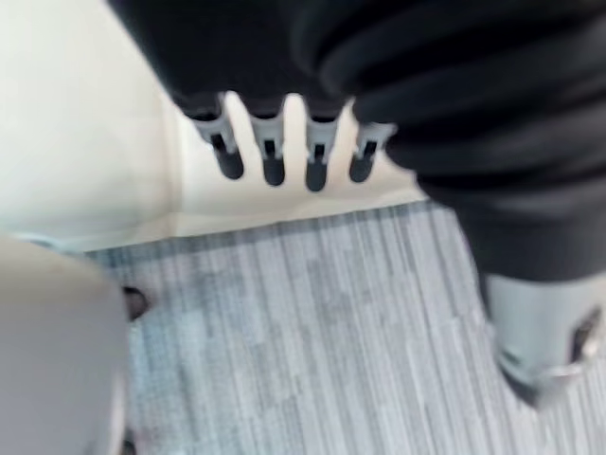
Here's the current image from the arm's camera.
Of the surface at (406, 428) and the surface at (441, 286), which is a longer way from the camera? Tell me briefly.
Answer: My answer is the surface at (441, 286).
How far is the surface at (18, 206) from where the picture was taken? No need to be exact. Tell me briefly.
Answer: Approximately 0.21 m.
Q: distance between the surface at (441, 286) and the surface at (163, 314)? No need to be exact. Tell me briefly.
Answer: They're about 0.74 m apart.
depth from camera for the surface at (233, 436)
No need to be exact. Tell me briefly.
Answer: I'd estimate 0.56 m.
What's the distance from my viewpoint to the surface at (163, 314)? No need to be exact. Tell me briefly.
Answer: The surface at (163, 314) sits about 0.54 m away.
If you measured straight from the surface at (451, 401) to the surface at (213, 287) with a ruler, what would you get? No need to be exact. Tell me briefly.
Answer: ~0.74 m
Please tell me the depth of the surface at (213, 287) as seen from the camera. No need to be exact. Tell me briefly.
Answer: Somewhere near 0.59 m.
